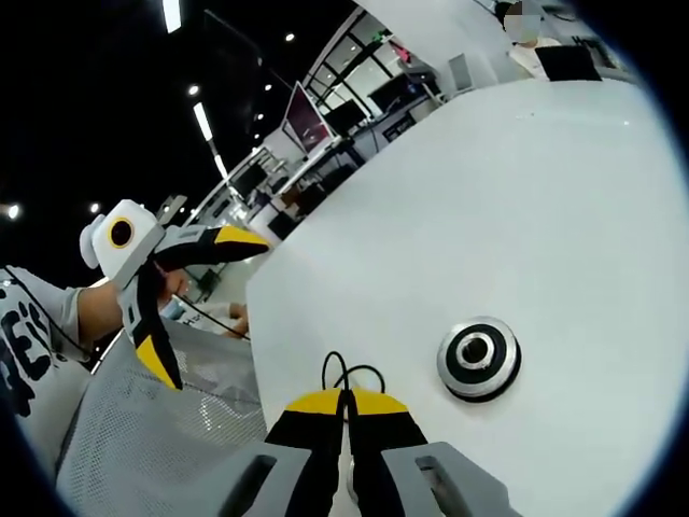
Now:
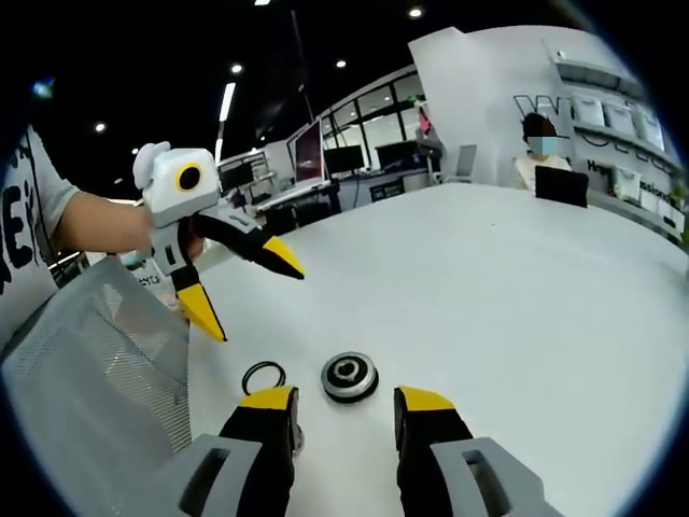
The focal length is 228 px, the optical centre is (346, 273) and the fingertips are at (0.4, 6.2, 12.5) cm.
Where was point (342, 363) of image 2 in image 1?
[466, 341]
